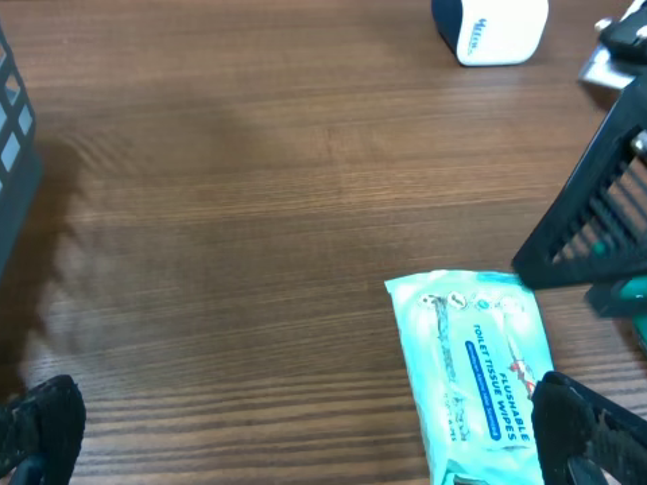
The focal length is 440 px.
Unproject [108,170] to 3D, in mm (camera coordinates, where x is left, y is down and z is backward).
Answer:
(166, -56, -331)

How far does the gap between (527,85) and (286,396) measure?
388 mm

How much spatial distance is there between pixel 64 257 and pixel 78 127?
14.3 cm

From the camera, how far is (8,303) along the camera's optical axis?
0.254 metres

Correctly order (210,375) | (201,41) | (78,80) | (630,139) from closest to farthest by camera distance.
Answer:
(630,139), (210,375), (78,80), (201,41)

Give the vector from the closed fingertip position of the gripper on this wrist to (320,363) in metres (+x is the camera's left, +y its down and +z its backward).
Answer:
(-0.002, 0.033, -0.148)

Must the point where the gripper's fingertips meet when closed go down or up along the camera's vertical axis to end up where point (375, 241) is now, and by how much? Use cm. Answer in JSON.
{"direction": "up", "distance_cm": 3.4}

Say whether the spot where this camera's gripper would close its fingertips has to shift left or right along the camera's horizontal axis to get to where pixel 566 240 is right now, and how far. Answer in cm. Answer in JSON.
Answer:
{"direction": "right", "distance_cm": 9.6}

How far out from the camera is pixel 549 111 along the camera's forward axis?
16.23 inches

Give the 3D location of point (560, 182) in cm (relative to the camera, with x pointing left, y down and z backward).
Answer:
(-18.7, -4.7, -35.0)

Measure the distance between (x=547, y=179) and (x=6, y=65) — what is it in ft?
1.268

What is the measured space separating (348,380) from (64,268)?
0.626ft

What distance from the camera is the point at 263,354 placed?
244 mm

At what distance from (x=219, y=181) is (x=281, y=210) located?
5.7 cm

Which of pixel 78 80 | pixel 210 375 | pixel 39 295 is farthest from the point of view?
pixel 78 80

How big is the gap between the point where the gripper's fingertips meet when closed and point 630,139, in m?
0.141

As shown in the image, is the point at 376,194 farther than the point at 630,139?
Yes

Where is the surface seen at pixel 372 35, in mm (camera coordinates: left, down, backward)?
(-55, -230, -488)

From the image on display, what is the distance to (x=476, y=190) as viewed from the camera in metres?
0.339

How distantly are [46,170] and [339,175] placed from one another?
225 mm

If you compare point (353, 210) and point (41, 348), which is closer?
point (41, 348)

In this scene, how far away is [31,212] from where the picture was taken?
300 millimetres

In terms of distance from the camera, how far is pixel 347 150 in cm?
36.0

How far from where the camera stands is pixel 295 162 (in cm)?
34.9

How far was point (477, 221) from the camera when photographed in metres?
0.318

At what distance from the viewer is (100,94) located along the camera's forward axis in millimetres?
392

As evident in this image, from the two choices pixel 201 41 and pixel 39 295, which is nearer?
pixel 39 295
